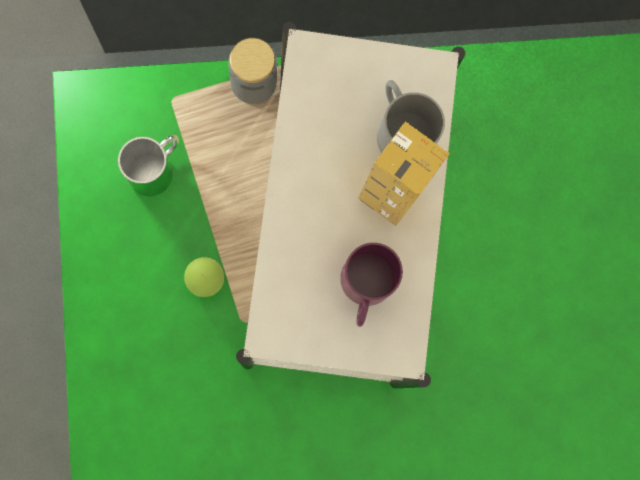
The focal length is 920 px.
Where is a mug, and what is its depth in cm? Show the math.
Position in the image: (370, 276)
Edges: (348, 297), (393, 250)
Size in the image = √((393 - 348)² + (297 - 250)²) = 65 px
Actual size ≈ 9.4 cm
Distance from the camera = focal length × actual size / size in the image = 920 × 9.4 / 65 = 133.0 cm
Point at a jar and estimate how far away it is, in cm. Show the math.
Position in the image: (253, 70)
Edges: (229, 71), (276, 71)
Size in the image = 276 - 229 = 47 px
Actual size ≈ 8.2 cm
Distance from the camera = focal length × actual size / size in the image = 920 × 8.2 / 47 = 160.5 cm
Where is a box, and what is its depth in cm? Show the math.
Position in the image: (401, 173)
Edges: (378, 157), (422, 189)
Size in the image = √((422 - 378)² + (189 - 157)²) = 54 px
Actual size ≈ 7.1 cm
Distance from the camera = focal length × actual size / size in the image = 920 × 7.1 / 54 = 121.0 cm
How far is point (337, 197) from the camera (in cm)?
139.8
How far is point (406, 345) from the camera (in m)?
1.367
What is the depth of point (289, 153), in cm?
140.5
